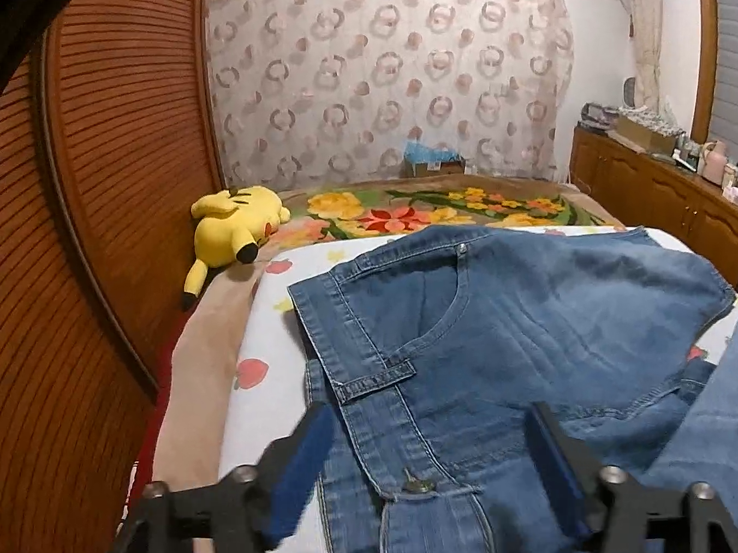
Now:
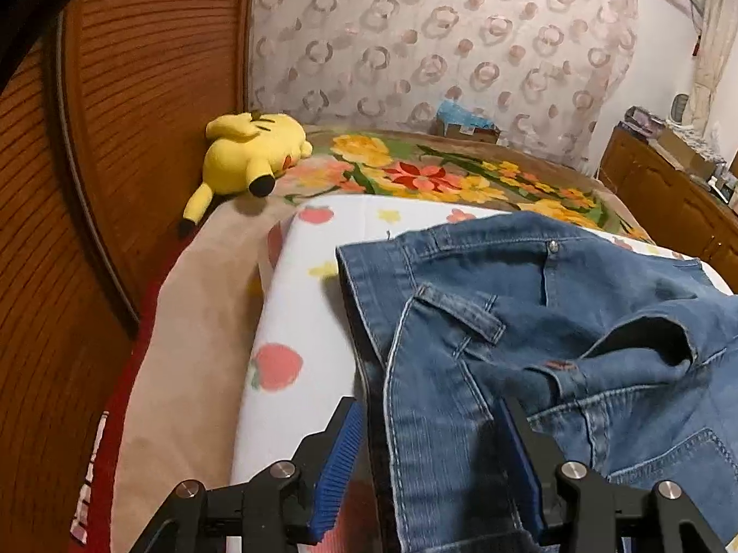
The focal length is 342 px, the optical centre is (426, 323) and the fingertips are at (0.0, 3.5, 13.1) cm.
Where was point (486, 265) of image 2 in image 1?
[403, 276]
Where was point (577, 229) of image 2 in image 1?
[487, 229]
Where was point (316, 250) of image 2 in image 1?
[279, 293]
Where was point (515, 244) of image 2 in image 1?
[425, 254]
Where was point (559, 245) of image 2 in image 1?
[468, 246]
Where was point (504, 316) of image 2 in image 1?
[420, 313]
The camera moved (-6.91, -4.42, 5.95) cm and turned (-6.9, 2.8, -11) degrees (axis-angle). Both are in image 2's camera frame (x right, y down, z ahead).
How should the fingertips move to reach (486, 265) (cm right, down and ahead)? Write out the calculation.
Match in image 1: (403, 276)
Lens distortion: small
Corrected for the turn = (403, 276) rotated by (6.9, -2.8, 11) degrees = (399, 228)
Disparity in x = 399 − 486 = -87 px
Pixels from centre = 399 − 426 = -27 px
Depth = (focal length × move right − pixels from centre × move ahead) / disparity = (342 × (-6.91) − (-27) × 5.95) / (-87) = (-2363.22 − (-160.65)) / (-87) = -2202.57 / (-87) = 25.3 cm
Right of the camera = (x − centre x) × depth / focal length = (486 − 426) × 25.3 / 342 = 4.4 cm
Down from the camera = (y − centre y) × depth / focal length = (265 − 323) × 25.3 / 342 = -4.3 cm
From the fingertips = (right, down, depth) − fingertips = (4.4, -4.3, 25.3) − (0.0, 3.5, 13.1) = (4.4, -7.8, 12.2) cm
Would closing now pinch that exact spot? no
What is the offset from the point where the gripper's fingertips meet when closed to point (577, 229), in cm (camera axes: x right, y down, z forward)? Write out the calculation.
Match in image 1: (487, 229)
Lens distortion: too large to triangulate
Depth ≈ 27.7 cm
Right of the camera ≈ 13.5 cm
Down from the camera ≈ -8.4 cm
From the fingertips = (right, down, depth) − fingertips = (13.5, -8.4, 27.7) − (0.0, 3.5, 13.1) = (13.5, -11.9, 14.6) cm
Would closing now pinch that exact spot? no
